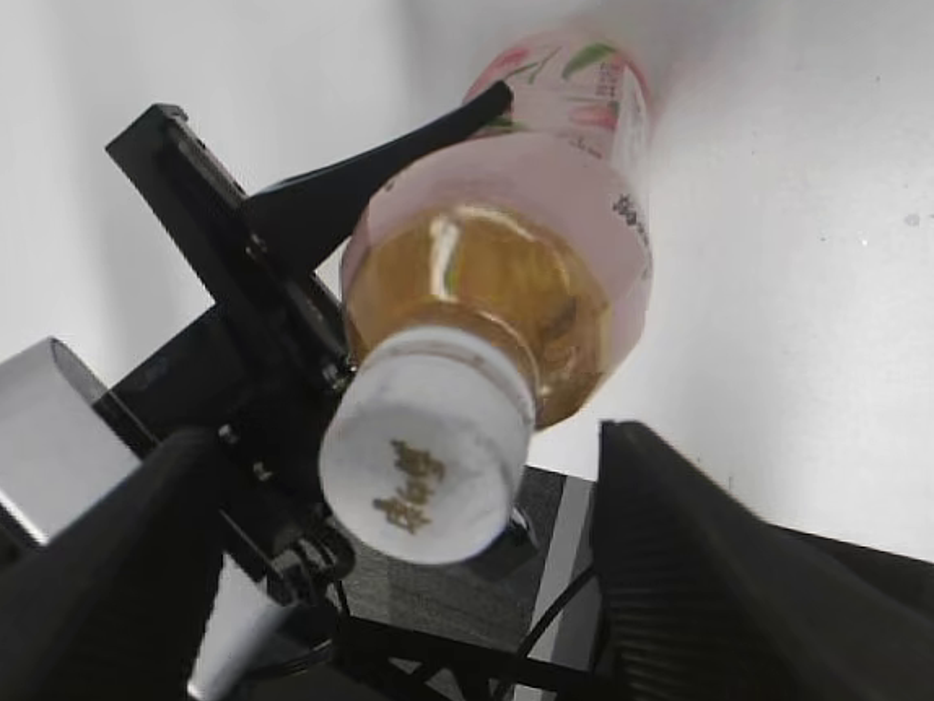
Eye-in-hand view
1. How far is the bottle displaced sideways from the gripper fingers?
Right by 17mm
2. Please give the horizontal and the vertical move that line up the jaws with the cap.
Right by 2mm, then up by 7mm
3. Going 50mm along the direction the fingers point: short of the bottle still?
No
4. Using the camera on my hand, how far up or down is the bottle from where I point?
Up by 22mm
